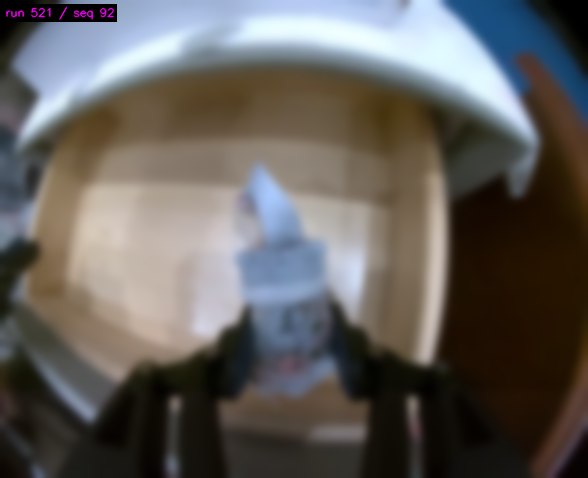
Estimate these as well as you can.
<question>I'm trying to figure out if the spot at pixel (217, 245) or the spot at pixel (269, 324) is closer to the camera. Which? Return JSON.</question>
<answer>{"value": "spot at pixel (269, 324)"}</answer>
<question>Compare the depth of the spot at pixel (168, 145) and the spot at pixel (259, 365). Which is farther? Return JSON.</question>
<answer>{"value": "spot at pixel (168, 145)"}</answer>
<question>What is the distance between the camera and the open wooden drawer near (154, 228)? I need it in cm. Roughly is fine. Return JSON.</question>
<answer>{"value_cm": 18}</answer>
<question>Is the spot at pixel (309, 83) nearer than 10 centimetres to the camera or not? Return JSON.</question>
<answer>{"value": false}</answer>
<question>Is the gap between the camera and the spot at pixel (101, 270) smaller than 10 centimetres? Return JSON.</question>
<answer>{"value": false}</answer>
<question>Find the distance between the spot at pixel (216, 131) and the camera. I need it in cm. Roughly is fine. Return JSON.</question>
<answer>{"value_cm": 19}</answer>
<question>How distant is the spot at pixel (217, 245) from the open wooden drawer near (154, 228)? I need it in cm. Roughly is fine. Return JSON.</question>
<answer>{"value_cm": 7}</answer>
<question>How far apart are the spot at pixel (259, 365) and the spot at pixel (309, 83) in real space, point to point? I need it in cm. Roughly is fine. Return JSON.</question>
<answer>{"value_cm": 25}</answer>
